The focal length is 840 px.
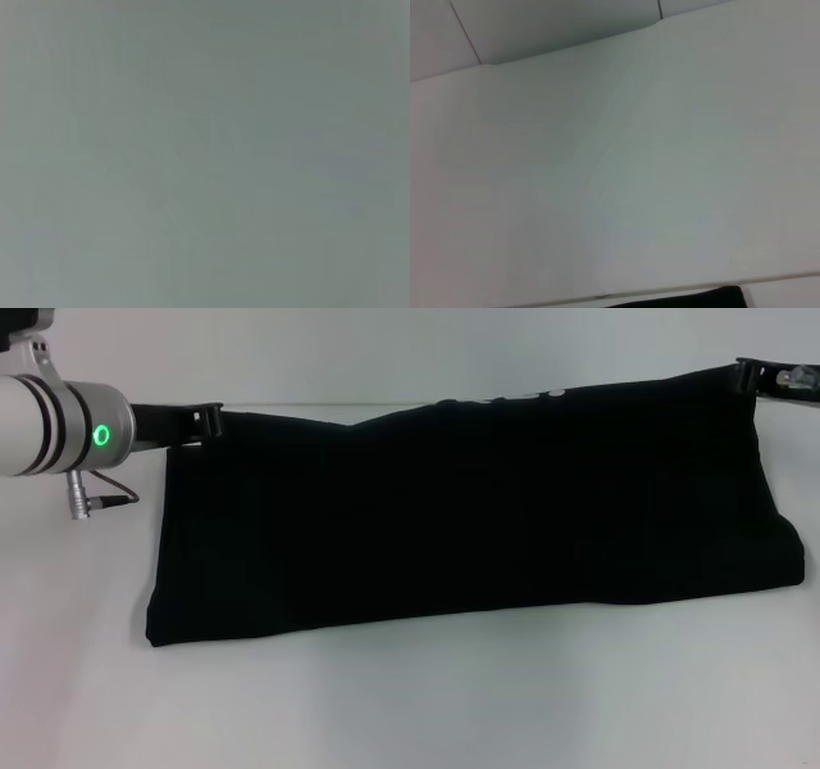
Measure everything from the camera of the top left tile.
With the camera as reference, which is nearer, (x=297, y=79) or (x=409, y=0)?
(x=297, y=79)

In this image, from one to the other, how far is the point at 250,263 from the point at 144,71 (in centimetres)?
15.0

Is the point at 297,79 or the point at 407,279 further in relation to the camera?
the point at 297,79

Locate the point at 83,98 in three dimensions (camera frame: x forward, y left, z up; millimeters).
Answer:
(442, 64, 29)

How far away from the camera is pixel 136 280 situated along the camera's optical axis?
351 mm

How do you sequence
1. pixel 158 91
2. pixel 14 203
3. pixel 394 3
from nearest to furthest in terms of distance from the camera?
pixel 14 203, pixel 158 91, pixel 394 3

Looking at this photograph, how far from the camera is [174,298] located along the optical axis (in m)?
0.35

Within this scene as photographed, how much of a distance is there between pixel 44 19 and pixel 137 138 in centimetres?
10.7

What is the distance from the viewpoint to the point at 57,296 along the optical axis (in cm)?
32.7

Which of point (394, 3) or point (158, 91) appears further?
point (394, 3)

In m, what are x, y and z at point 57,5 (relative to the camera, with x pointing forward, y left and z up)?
(0.507, 0.089, 0.089)

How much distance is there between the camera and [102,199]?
0.38 metres

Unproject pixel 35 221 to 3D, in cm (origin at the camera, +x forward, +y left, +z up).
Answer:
(35.5, 7.3, -2.9)

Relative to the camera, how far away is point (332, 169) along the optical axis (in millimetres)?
480

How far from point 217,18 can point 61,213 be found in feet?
0.82

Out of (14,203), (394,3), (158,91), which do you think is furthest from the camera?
(394,3)

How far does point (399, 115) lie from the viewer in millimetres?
561

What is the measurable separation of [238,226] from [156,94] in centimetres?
10.5

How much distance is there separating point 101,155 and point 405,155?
0.667 feet

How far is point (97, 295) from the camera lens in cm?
33.6

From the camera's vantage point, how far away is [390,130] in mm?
541

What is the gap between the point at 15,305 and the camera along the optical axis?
31.5 cm

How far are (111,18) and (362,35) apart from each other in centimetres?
20.8
